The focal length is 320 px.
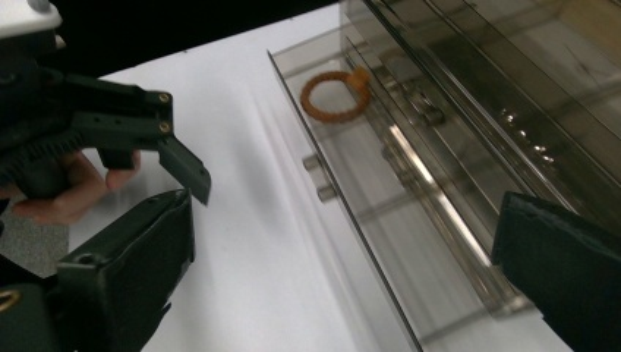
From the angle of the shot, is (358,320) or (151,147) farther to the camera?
(358,320)

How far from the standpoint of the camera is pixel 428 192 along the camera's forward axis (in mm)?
248

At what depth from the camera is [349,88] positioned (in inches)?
12.11

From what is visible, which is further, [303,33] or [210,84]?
[303,33]

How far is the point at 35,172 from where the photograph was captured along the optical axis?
0.19 metres

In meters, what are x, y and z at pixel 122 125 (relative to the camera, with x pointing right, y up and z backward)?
(-0.106, 0.029, -0.179)

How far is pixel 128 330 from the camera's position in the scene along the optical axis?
60mm

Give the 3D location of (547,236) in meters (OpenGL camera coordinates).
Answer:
(0.054, -0.014, -0.072)

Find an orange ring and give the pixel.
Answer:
(334, 96)

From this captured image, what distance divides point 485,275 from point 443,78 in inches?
5.42

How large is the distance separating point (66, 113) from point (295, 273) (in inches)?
6.76

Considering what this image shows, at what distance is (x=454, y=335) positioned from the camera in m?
0.20

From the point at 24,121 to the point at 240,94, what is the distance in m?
0.19

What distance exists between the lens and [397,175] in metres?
0.26

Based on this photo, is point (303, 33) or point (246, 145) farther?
point (303, 33)

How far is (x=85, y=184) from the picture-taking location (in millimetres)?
218

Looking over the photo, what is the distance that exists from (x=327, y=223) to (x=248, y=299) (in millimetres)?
80

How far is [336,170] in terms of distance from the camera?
27.1cm
